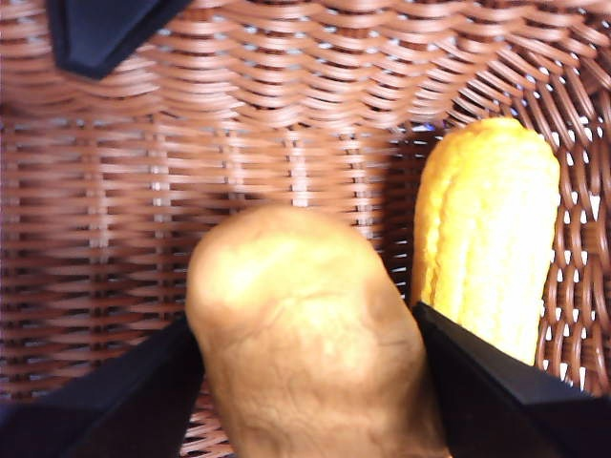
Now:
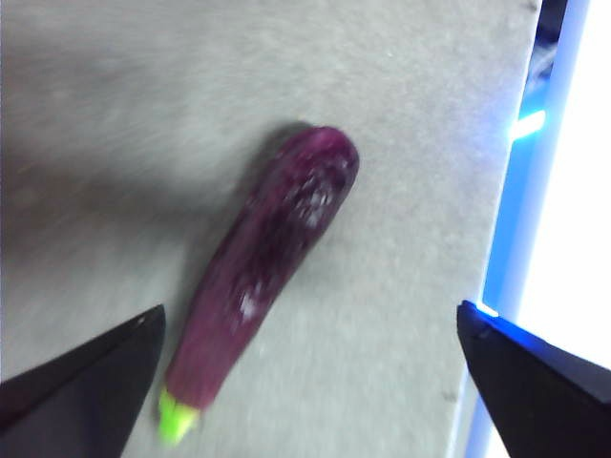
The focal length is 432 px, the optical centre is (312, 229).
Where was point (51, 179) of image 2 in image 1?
out of view
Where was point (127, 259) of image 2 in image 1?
out of view
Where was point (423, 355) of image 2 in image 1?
out of view
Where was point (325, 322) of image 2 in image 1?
out of view
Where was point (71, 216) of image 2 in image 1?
out of view
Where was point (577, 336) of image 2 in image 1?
out of view
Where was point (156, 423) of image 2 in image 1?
out of view
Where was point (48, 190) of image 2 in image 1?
out of view
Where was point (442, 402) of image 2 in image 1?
out of view
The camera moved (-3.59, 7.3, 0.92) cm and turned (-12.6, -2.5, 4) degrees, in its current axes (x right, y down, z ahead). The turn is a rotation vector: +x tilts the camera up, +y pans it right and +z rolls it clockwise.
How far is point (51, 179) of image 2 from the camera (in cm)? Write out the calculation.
Match in image 1: out of view, so can't triangulate
Estimated depth ≈ 21.8 cm
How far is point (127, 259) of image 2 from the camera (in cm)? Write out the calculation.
Match in image 1: out of view, so can't triangulate
Estimated depth ≈ 22.3 cm
